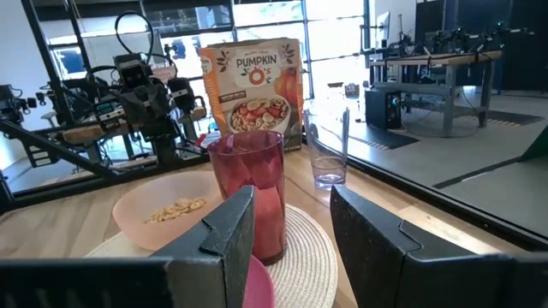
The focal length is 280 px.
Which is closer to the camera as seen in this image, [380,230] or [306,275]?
[380,230]

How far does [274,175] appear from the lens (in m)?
0.31

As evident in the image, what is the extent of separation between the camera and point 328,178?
0.52 metres

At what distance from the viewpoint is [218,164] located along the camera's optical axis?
304mm

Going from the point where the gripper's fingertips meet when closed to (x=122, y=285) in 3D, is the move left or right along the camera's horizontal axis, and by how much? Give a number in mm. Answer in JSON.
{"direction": "left", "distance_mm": 30}

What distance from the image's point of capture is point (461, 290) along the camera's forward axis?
0.150ft

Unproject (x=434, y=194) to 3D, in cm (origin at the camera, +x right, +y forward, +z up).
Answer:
(25.0, 43.2, -6.4)

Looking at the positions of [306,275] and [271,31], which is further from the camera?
[271,31]

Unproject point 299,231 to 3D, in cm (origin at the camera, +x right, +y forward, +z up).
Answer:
(3.7, 41.2, -11.5)

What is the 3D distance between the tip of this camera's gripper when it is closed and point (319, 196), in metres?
0.41

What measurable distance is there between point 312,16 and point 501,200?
406.7 cm

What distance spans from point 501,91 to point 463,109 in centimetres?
129.9

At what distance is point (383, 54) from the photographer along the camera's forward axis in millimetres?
4152

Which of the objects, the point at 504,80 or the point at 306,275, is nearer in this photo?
the point at 306,275

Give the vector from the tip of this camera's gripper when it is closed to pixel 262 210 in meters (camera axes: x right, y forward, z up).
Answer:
(-0.024, 0.211, -0.047)

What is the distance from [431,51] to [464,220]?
3.59m

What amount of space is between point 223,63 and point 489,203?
6.983ft

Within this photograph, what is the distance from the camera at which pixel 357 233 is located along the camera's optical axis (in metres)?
0.08

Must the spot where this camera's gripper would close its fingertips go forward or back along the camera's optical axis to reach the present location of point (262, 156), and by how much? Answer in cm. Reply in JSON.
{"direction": "forward", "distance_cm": 18.3}

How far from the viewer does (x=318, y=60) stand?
16.517 feet

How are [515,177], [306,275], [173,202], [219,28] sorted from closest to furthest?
[306,275], [173,202], [515,177], [219,28]

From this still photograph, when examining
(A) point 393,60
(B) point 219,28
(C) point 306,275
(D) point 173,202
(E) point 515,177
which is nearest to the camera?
(C) point 306,275

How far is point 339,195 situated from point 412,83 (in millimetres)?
4124

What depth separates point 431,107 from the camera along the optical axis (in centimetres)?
366.5

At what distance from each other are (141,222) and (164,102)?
229 millimetres

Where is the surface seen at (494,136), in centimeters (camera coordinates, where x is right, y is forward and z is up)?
(244.3, 305.9, 19.1)

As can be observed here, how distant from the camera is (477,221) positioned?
1.225 ft
